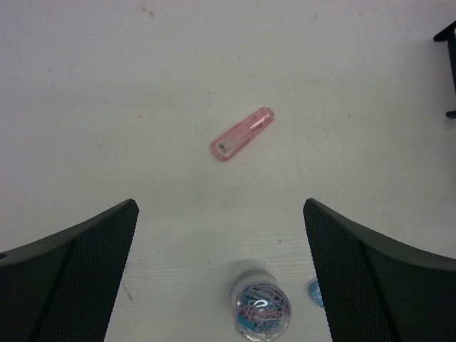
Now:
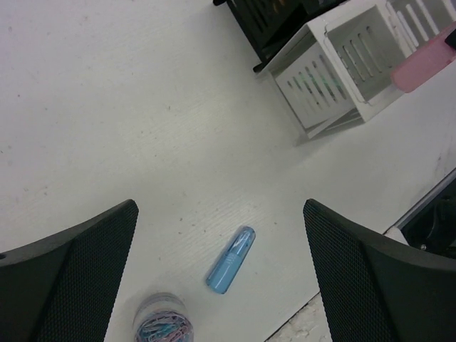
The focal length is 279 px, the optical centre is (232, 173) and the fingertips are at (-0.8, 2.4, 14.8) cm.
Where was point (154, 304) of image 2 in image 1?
[260, 277]
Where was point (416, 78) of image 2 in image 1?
out of view
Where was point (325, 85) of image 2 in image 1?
out of view
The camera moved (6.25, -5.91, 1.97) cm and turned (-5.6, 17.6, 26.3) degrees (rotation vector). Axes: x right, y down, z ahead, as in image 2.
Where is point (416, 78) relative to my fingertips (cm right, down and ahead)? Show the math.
Match in image 1: out of view, so can't triangulate
Estimated depth ≈ 24.3 cm
Right of the camera ≈ 16.3 cm
Down from the camera ≈ -8.4 cm
Offset = (right, down, depth) − fingertips = (16.3, -8.4, 24.3) − (-0.8, 2.4, 14.8) = (17.1, -10.8, 9.5) cm
If I closed now, would that point be between the fingertips? no
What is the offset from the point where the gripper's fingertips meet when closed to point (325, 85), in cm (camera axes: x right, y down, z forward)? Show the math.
Match in image 1: out of view, so can't triangulate
Estimated depth ≈ 28.5 cm
Right of the camera = (x − centre x) × depth / focal length = (325 − 232) × 28.5 / 279 = 9.5 cm
Down from the camera = (y − centre y) × depth / focal length = (85 − 173) × 28.5 / 279 = -9.0 cm
Offset = (right, down, depth) − fingertips = (9.5, -9.0, 28.5) − (-0.8, 2.4, 14.8) = (10.3, -11.4, 13.7) cm
If I closed now, would that point be between the fingertips? no
